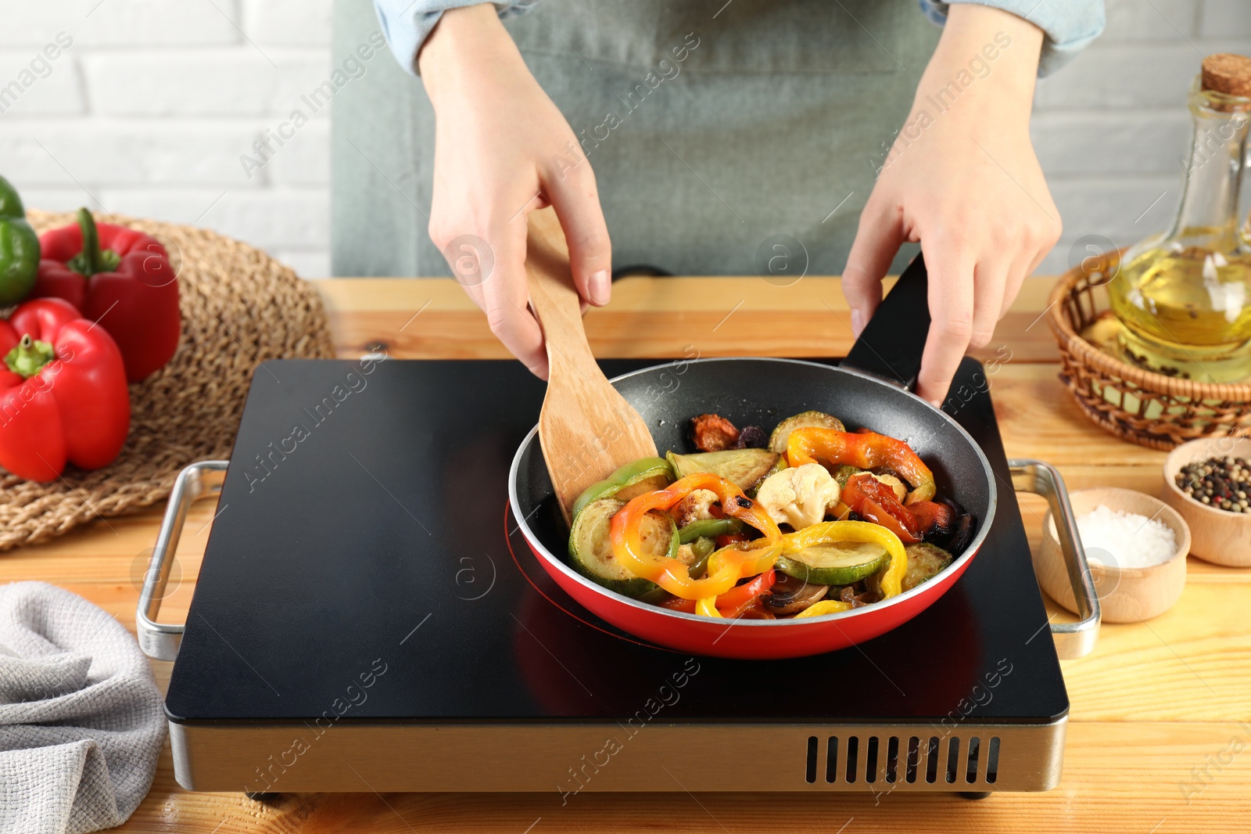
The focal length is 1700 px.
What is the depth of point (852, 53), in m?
1.01
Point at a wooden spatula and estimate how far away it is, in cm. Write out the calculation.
Pixel: (575, 379)
Edge pixels: (538, 210), (598, 479)
Size in the image = √((598 − 538)² + (479 − 210)²) = 276 px
Actual size ≈ 12.1 cm
Distance = focal length × actual size ÷ size in the image = 1700 × 12.1 ÷ 276 = 74.5 cm
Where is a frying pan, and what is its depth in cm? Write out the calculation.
Pixel: (765, 406)
Edge pixels: (529, 546), (1050, 471)
Size in the image = √((1050 − 529)² + (546 − 471)²) = 526 px
Actual size ≈ 23.9 cm
Distance = focal length × actual size ÷ size in the image = 1700 × 23.9 ÷ 526 = 77.2 cm
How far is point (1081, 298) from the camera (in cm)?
96.6
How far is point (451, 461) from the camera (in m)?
0.79
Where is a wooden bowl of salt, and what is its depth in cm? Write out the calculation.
Pixel: (1120, 554)
Edge pixels: (1041, 548), (1185, 558)
Size in the image = √((1185 − 1041)² + (558 − 548)²) = 144 px
Actual size ≈ 6.7 cm
Distance = focal length × actual size ÷ size in the image = 1700 × 6.7 ÷ 144 = 79.1 cm
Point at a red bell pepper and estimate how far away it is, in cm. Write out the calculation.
Pixel: (116, 287)
Edge pixels: (59, 228), (174, 350)
Size in the image = √((174 − 59)² + (350 − 228)²) = 168 px
Actual size ≈ 9.4 cm
Distance = focal length × actual size ÷ size in the image = 1700 × 9.4 ÷ 168 = 95.1 cm
